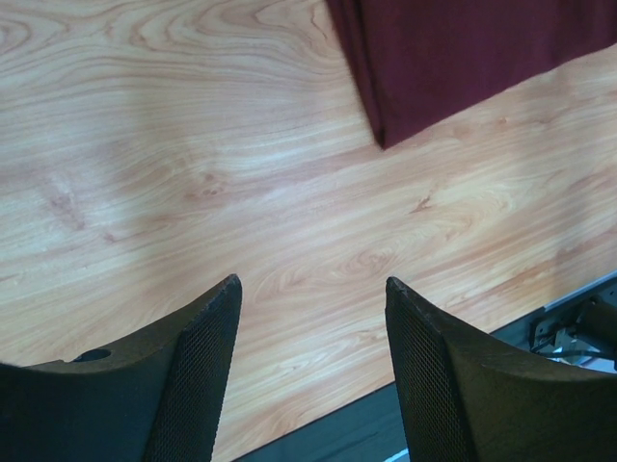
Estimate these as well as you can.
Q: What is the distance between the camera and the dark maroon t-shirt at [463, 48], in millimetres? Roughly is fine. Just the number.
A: 300
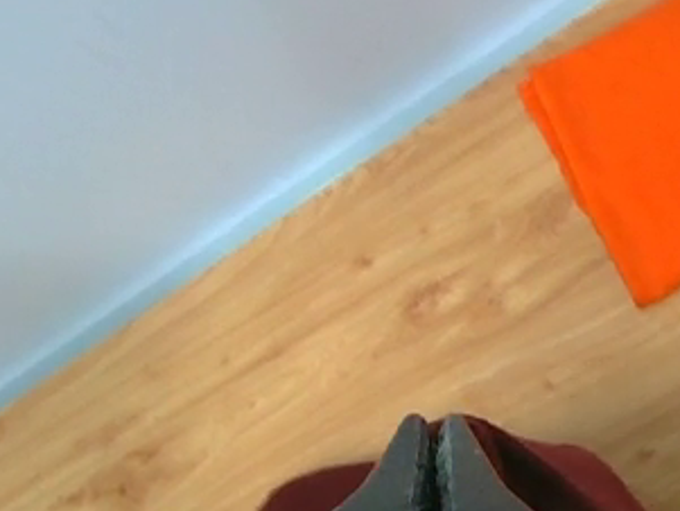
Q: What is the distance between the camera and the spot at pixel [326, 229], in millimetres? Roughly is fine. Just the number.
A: 750
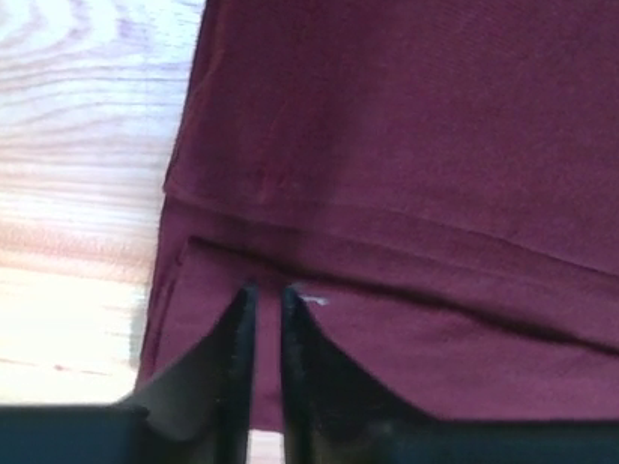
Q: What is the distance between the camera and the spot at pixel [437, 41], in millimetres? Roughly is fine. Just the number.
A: 105
